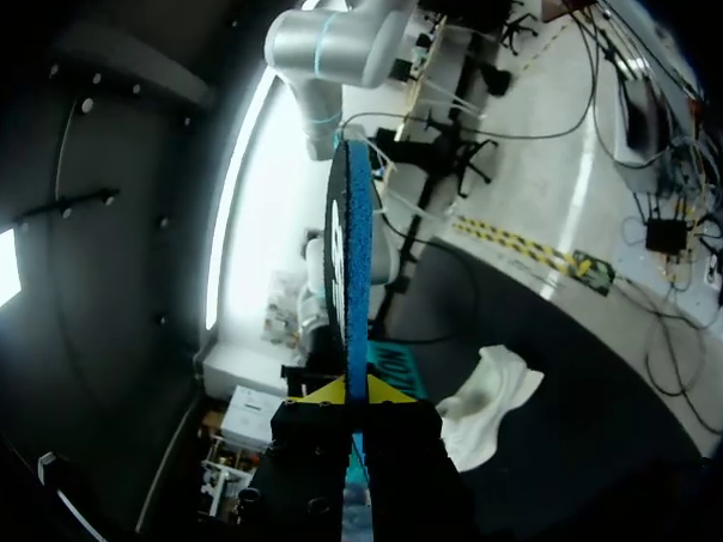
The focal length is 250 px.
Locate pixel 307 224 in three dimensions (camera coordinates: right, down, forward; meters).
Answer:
(-0.703, -0.608, 3.193)

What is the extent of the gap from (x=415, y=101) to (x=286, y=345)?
377.0cm

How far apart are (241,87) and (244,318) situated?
3.362 m

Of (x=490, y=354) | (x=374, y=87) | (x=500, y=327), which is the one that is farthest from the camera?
(x=500, y=327)

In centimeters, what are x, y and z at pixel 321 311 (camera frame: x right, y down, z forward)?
(-7.0, 7.1, 43.5)

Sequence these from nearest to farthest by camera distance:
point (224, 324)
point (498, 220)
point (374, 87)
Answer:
point (374, 87) → point (498, 220) → point (224, 324)

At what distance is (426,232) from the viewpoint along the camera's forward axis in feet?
10.005

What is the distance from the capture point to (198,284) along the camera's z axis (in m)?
3.271

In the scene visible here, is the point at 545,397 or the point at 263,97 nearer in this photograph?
the point at 545,397

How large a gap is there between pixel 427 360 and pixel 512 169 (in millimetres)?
1692

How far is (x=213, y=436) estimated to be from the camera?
7.895 feet

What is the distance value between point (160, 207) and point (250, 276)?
1.651 m

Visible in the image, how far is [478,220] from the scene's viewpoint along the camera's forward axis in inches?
77.52

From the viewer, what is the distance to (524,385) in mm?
316

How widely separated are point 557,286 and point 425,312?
844mm

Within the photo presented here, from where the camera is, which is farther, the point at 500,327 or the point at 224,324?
the point at 224,324

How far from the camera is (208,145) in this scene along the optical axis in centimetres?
255.4

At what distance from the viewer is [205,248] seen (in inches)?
106.99

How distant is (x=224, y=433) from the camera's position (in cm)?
240.6

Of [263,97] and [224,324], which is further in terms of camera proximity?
[224,324]

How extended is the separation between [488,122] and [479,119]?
264 millimetres

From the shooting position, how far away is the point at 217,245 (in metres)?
2.761

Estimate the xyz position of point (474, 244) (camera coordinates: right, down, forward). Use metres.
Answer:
(0.945, -0.227, 1.962)
